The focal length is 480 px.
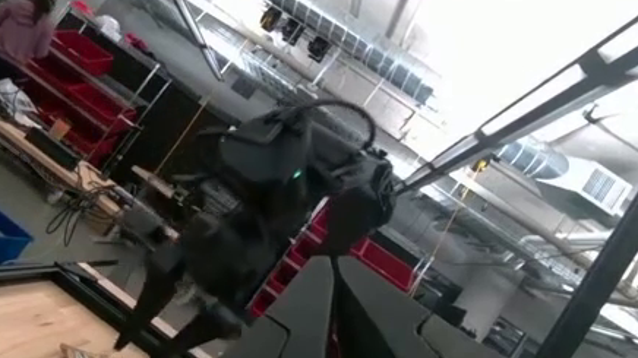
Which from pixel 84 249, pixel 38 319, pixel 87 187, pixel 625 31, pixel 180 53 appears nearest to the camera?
pixel 38 319

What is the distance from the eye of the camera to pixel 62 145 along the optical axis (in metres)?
2.160

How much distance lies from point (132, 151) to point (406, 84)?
2.840 metres

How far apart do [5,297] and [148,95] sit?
15.507ft

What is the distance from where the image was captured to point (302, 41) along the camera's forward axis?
4686mm

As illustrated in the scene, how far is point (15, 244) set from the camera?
2.546 m

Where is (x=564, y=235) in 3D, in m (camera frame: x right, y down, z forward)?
(2.232, 0.525, 4.422)

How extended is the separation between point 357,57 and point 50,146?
8.866ft

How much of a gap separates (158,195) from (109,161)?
2.375 feet

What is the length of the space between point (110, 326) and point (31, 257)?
2537 millimetres

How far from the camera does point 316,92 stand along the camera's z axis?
4752 mm

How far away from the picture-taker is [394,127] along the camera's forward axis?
15.266 ft

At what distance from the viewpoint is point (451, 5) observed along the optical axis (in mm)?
3284

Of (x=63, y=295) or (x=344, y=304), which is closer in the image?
(x=344, y=304)

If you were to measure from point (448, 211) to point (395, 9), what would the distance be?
2180 mm

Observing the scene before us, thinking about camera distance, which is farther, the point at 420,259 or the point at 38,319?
the point at 420,259

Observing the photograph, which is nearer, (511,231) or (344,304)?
(344,304)

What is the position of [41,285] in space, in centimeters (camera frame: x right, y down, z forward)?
(-42.2, 16.2, 68.8)

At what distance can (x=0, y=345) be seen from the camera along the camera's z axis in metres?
0.487

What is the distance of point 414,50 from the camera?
3936 millimetres

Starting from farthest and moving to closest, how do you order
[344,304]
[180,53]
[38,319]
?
[180,53] → [38,319] → [344,304]

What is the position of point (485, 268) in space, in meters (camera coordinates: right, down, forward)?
(1.684, 0.913, 4.883)

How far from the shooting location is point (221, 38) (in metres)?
4.962
